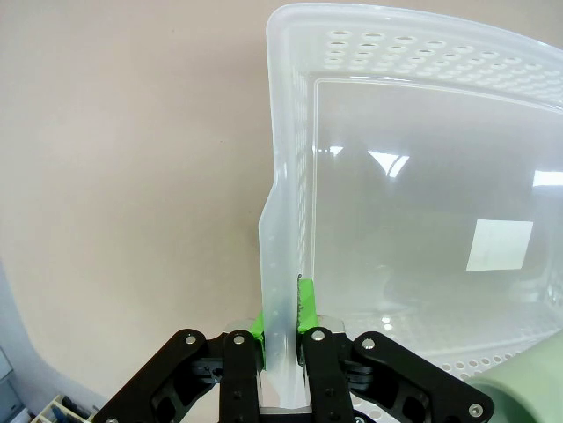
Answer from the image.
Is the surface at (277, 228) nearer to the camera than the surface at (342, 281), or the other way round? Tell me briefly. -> The nearer one is the surface at (277, 228).
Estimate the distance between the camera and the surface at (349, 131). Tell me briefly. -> It's 19.5 cm away.
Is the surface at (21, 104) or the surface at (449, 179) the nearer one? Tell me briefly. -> The surface at (449, 179), it seems.
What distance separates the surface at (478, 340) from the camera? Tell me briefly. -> Depth: 22.7 cm.
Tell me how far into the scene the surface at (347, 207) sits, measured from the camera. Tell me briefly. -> I'd say 21.2 cm.
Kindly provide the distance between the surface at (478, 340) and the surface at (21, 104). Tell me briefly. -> Around 51.3 cm, point to point.
